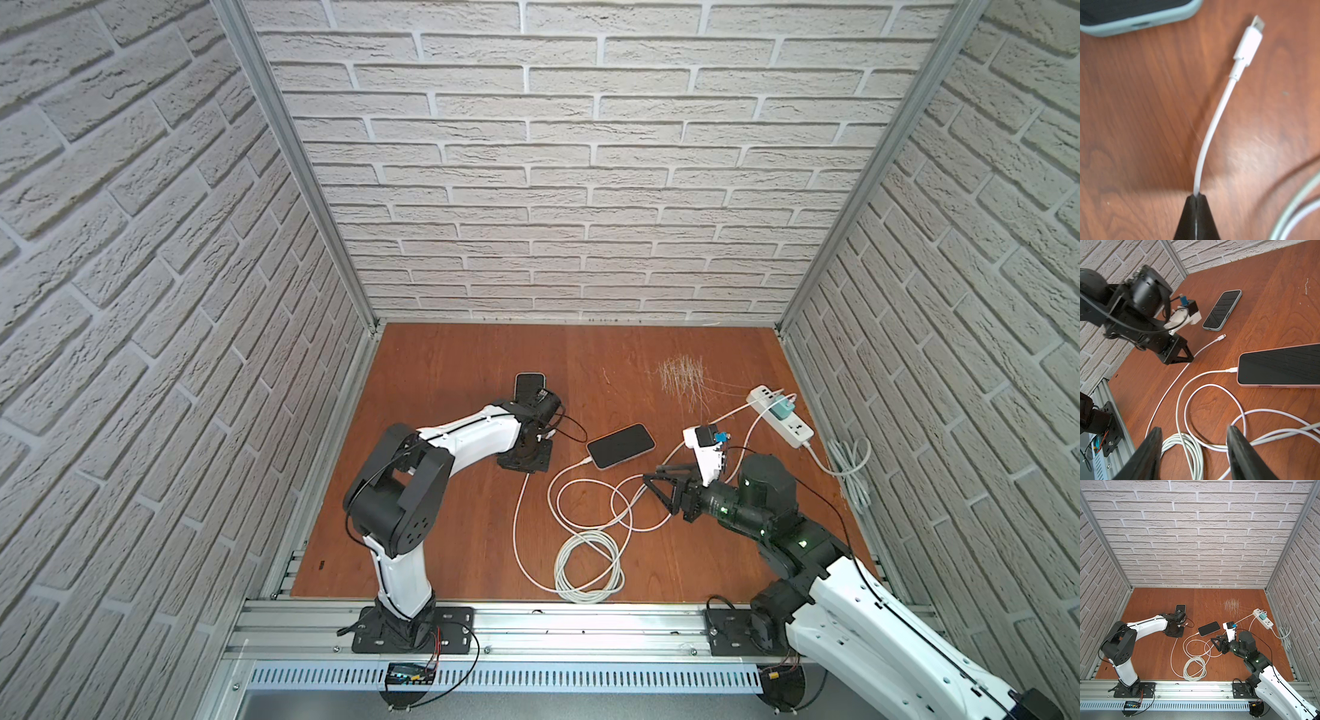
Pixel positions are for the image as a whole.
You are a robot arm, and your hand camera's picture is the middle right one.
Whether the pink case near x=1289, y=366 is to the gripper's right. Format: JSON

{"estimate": true}

